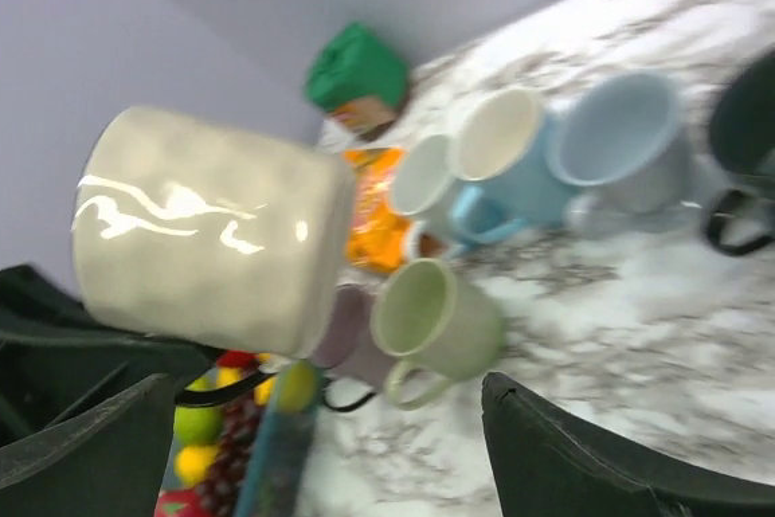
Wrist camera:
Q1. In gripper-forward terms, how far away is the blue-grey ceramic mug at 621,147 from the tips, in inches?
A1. 9.8 inches

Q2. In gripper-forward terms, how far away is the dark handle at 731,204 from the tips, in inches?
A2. 6.0 inches

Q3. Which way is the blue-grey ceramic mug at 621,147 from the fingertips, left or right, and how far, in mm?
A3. right by 201 millimetres

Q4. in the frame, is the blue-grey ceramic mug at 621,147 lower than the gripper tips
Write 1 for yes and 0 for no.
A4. 0

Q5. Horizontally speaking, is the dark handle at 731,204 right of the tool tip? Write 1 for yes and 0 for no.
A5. 1

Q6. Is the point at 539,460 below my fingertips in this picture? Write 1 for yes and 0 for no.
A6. 1

